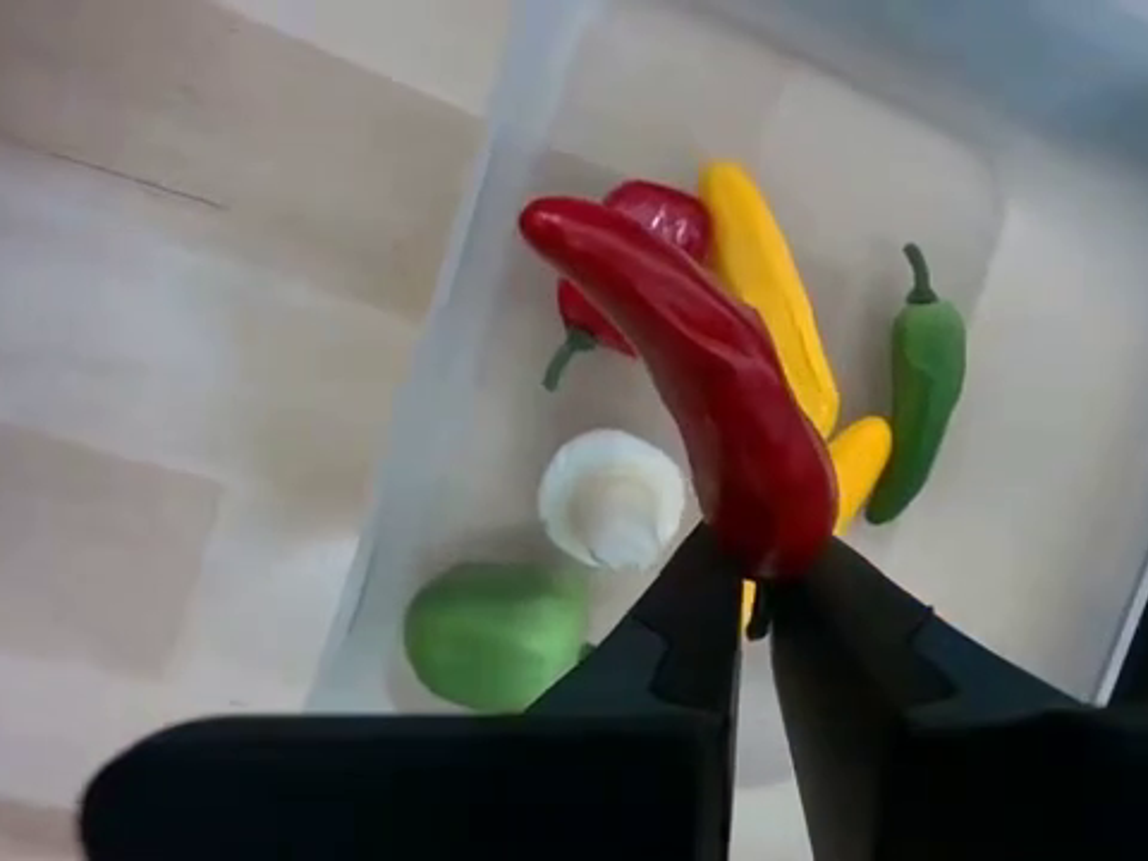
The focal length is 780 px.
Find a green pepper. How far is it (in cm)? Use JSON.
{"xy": [929, 324], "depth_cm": 17.5}
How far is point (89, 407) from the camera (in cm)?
14.9
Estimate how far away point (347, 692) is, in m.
0.169
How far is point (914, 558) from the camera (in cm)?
19.8
